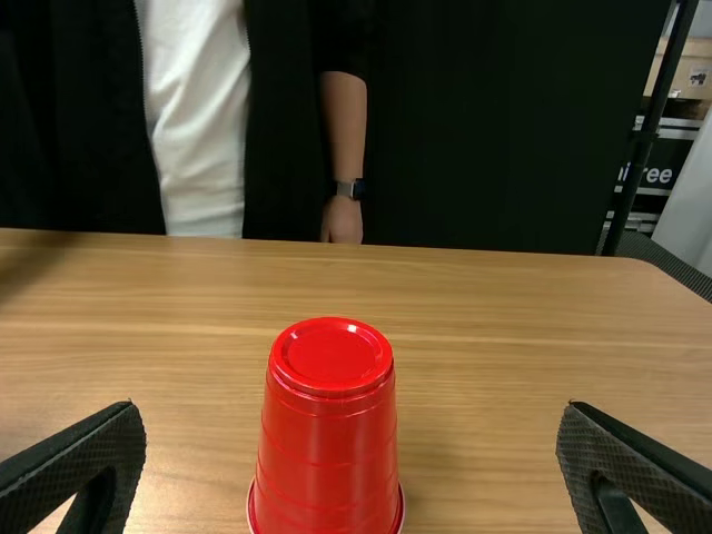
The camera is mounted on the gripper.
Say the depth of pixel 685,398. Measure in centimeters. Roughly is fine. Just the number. 37
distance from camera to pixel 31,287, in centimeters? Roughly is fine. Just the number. 48
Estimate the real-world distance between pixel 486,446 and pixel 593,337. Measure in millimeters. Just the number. 215
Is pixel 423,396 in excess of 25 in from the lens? No.
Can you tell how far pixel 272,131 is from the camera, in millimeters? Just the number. 588
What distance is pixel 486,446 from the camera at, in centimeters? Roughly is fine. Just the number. 31
